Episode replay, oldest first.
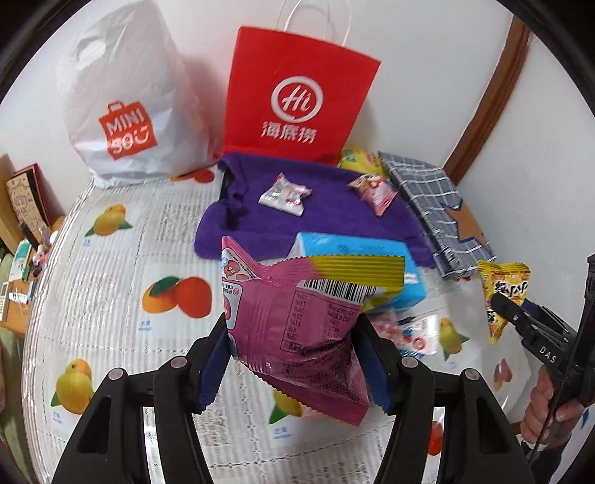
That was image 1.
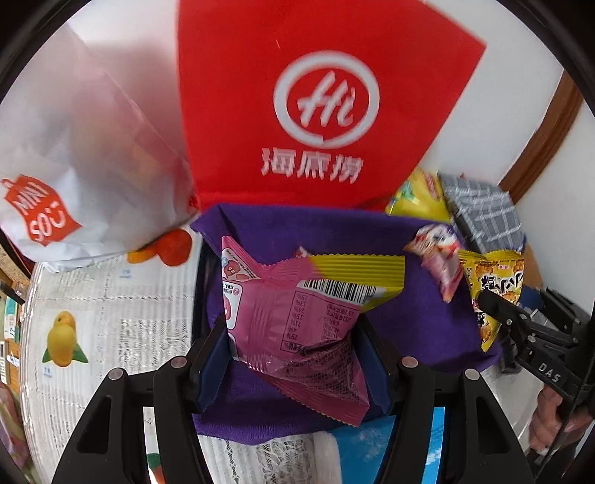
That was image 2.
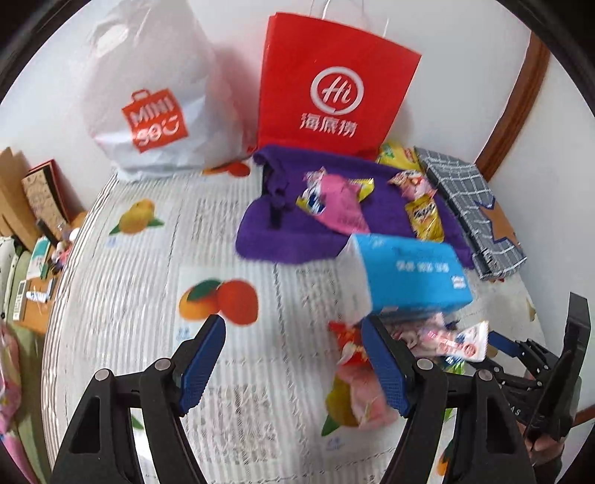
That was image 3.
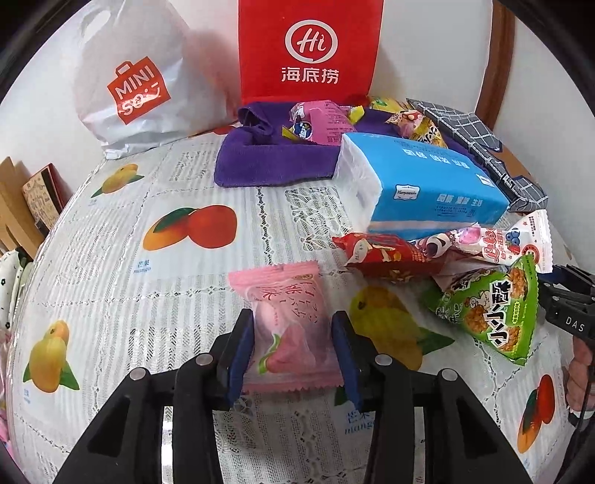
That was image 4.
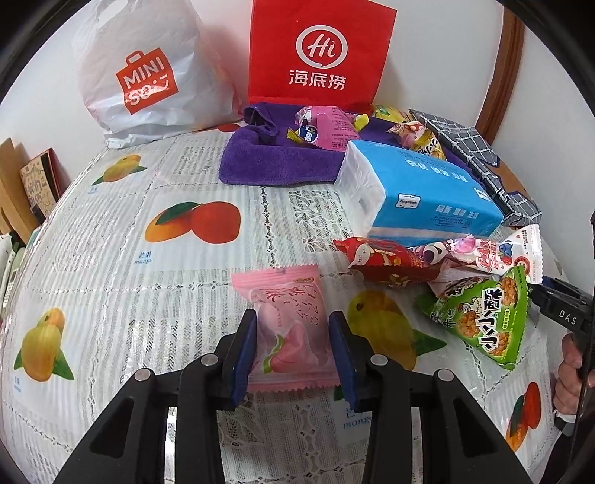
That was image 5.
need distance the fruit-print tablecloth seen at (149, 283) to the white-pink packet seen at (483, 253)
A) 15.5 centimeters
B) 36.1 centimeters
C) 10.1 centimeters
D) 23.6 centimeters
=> D
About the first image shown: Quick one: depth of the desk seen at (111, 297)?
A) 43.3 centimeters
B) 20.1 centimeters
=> B
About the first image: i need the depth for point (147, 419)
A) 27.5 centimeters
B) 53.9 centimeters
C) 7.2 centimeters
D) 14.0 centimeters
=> D
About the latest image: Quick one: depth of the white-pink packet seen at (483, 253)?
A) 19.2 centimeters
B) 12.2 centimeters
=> B
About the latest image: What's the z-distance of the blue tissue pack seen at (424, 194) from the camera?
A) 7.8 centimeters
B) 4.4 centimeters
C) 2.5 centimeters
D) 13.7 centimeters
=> D
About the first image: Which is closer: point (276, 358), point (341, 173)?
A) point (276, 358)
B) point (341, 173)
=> A
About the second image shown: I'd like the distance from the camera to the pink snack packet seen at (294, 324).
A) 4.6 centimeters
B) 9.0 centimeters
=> B
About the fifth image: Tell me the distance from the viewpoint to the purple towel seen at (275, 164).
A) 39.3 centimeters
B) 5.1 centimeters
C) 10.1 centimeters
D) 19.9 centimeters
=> D
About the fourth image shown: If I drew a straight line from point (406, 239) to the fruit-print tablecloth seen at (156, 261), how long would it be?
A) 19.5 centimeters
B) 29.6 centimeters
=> A
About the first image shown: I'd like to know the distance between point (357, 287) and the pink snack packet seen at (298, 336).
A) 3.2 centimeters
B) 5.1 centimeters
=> A
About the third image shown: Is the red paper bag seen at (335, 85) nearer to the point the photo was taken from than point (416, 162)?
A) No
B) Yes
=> B
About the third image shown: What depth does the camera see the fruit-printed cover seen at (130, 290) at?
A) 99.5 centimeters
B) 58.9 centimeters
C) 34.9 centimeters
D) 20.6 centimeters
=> D
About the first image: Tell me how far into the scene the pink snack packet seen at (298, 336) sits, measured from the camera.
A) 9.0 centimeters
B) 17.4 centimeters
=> A
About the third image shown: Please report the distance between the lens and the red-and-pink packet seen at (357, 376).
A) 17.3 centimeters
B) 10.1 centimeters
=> A
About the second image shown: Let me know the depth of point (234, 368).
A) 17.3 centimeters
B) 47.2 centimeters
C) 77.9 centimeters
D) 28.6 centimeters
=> A
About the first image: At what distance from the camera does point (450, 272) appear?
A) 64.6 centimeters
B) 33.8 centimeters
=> B
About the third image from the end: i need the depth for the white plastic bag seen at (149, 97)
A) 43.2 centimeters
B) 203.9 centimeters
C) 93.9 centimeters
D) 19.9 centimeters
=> D
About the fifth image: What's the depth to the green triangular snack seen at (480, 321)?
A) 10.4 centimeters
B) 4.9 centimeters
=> A
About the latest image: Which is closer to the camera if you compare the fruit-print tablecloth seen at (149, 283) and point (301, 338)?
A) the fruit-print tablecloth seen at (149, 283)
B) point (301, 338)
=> B
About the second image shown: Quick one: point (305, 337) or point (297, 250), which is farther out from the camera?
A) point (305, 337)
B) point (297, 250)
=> B
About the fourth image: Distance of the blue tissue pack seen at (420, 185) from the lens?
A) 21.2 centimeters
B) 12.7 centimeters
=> B
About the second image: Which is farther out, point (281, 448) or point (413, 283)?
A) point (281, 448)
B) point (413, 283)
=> B
